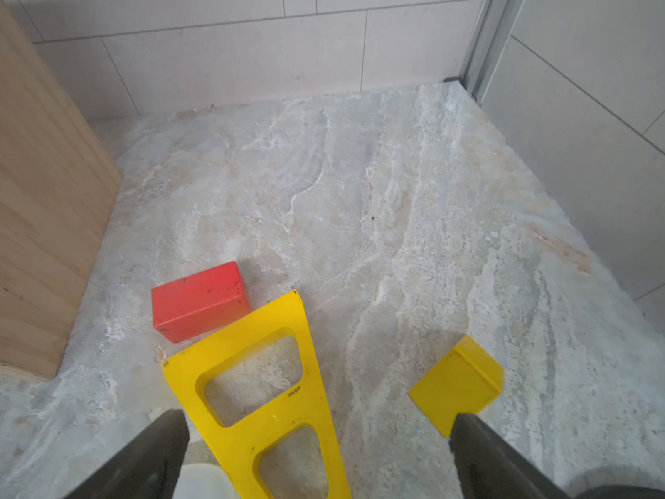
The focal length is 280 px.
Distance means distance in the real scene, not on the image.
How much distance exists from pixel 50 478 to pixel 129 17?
0.398m

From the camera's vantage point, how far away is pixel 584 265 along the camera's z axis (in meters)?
0.231

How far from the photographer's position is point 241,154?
31.0 cm

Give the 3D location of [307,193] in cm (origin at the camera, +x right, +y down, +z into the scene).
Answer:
(-2.5, -4.9, 27.5)

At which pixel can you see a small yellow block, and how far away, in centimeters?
(458, 384), 15.8 centimeters

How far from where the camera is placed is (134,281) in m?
0.218

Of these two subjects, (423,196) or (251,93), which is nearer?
(423,196)

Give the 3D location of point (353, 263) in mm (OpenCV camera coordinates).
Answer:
(16, 12, 230)

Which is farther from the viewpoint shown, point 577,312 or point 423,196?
point 423,196

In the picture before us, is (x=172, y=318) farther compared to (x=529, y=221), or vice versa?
(x=529, y=221)

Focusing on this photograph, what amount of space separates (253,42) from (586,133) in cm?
36.7

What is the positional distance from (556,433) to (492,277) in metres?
0.098

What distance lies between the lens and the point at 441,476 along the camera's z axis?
5.92 inches

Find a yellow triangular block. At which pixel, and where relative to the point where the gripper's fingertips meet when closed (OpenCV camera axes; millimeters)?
[259,380], offset (-44, 25, 85)

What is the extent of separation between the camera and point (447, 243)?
0.242 meters

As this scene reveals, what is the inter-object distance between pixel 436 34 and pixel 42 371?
20.01 inches

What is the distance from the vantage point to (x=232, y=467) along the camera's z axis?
14.1cm

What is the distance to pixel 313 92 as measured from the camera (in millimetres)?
396

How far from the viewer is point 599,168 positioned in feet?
0.902

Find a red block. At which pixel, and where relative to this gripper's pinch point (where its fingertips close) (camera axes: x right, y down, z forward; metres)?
[198,300], offset (-0.083, -0.024, 0.084)
